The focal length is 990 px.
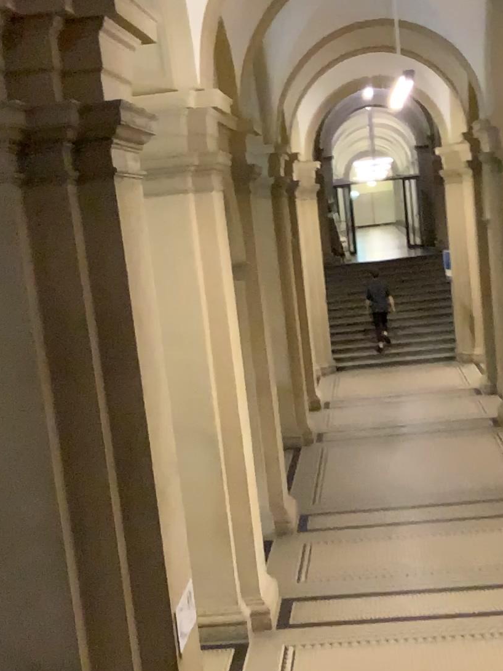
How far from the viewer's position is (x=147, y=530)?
4711 mm

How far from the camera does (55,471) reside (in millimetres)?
4422

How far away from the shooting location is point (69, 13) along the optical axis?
4274 mm

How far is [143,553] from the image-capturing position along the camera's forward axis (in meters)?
4.70

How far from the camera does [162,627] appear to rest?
4762mm

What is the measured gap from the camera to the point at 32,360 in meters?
4.30

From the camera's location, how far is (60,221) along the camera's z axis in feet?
14.6

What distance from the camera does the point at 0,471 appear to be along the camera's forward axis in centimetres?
434

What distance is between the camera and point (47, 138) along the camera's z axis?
4.35 meters
